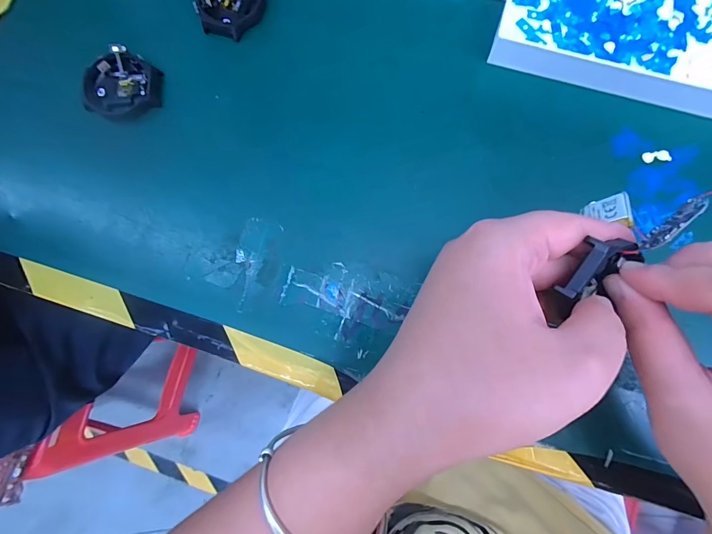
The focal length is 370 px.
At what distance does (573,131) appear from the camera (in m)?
0.250

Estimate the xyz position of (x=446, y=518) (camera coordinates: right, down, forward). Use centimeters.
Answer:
(6.1, 16.9, 24.7)

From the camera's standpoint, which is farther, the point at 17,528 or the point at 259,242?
the point at 17,528

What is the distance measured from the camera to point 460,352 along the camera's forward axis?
122 mm

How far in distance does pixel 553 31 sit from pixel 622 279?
0.647ft

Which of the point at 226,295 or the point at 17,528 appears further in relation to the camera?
the point at 17,528

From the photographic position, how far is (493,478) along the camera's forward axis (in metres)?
0.326

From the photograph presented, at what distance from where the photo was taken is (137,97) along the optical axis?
26.7cm

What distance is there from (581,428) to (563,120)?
19.9cm

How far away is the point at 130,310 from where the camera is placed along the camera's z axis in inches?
9.79

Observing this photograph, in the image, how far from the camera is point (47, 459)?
571 mm

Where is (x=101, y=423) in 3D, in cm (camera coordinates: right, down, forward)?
(-61.3, 37.7, 88.8)

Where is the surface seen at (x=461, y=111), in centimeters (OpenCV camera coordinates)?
(7.5, -11.0, 26.1)

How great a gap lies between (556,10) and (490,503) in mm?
379

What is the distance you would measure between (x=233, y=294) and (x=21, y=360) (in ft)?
1.244

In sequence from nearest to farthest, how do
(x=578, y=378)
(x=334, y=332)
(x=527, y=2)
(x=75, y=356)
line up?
(x=578, y=378)
(x=334, y=332)
(x=527, y=2)
(x=75, y=356)

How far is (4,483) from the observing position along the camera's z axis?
1.712 feet

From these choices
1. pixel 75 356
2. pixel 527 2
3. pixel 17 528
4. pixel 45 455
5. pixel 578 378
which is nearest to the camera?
pixel 578 378

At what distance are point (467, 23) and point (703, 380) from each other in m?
0.259

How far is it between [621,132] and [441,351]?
0.226 meters

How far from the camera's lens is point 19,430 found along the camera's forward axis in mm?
460

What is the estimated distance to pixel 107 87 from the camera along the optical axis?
0.272 meters

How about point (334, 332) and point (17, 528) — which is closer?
point (334, 332)
